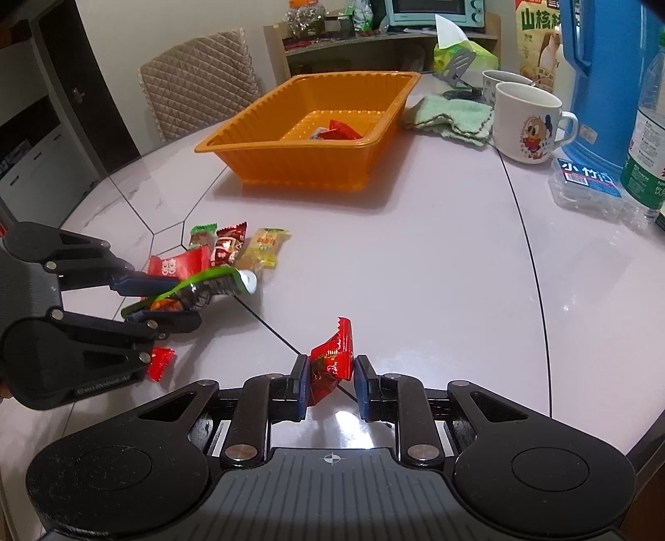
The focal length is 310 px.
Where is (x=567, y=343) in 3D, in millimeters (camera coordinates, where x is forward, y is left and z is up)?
(173, -168, -40)

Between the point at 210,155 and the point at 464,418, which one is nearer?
the point at 464,418

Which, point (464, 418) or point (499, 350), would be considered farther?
point (499, 350)

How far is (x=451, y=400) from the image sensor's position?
0.269 ft

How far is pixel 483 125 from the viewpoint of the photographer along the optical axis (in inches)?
13.09

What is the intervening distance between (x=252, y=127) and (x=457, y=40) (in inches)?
17.30

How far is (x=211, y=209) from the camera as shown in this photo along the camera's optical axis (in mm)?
339

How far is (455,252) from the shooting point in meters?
0.239

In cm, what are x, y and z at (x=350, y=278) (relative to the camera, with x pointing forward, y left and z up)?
(24.1, -1.5, 0.7)

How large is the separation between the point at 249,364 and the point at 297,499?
6.84 inches

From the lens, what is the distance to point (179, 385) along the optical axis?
0.206 meters

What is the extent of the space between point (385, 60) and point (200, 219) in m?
1.362

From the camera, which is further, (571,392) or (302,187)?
(302,187)

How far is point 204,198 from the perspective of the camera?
0.357 meters

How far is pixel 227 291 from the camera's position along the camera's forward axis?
21.6 centimetres

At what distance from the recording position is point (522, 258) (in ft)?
0.733

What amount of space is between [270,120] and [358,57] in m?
1.142

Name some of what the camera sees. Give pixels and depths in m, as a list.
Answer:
- light red candy wrapper (332,360): 0.136 m
